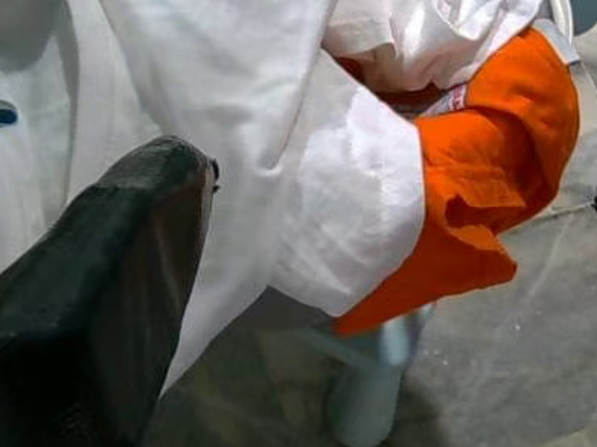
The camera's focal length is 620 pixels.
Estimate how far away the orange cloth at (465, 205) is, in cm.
32.6
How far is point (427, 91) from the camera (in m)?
0.34
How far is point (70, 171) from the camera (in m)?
0.24
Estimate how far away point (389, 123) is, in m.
0.28
